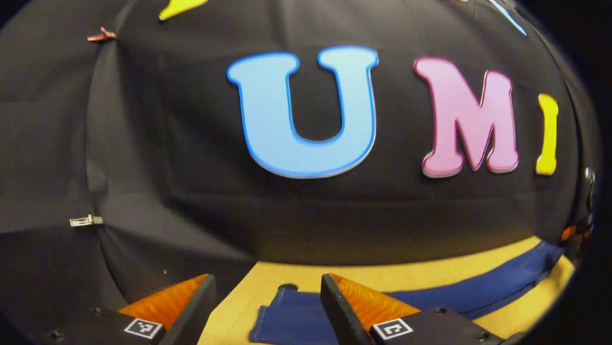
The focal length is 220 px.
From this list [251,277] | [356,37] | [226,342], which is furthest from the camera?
[251,277]

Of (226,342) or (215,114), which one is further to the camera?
(215,114)

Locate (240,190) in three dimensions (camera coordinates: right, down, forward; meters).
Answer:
(-0.157, 0.049, 0.515)

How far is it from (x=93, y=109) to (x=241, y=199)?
57.0 cm

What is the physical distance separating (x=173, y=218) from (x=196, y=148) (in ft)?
0.809

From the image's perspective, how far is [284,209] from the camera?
52.4 cm

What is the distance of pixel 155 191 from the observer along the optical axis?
0.519 metres

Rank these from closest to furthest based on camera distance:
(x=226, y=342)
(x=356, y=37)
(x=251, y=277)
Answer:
(x=226, y=342) → (x=356, y=37) → (x=251, y=277)

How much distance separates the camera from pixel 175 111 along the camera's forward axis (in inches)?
18.48

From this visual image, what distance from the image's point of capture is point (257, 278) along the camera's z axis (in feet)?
1.867

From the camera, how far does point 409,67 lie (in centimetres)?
40.6

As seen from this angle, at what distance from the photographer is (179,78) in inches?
17.60

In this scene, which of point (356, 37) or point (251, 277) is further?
point (251, 277)

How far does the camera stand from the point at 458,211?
0.477m

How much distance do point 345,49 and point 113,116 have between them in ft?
2.148

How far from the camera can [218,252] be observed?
58.7 centimetres

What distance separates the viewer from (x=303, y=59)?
1.400 ft

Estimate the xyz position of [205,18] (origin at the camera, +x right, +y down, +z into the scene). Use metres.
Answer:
(-0.250, -0.482, 0.414)

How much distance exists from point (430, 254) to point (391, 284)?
6.00 inches

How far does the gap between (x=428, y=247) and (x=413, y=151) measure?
1.051 feet

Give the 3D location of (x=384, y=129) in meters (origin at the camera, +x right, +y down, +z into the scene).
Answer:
(0.170, -0.102, 0.446)

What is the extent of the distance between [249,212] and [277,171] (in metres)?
0.151

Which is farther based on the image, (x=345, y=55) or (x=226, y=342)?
(x=345, y=55)
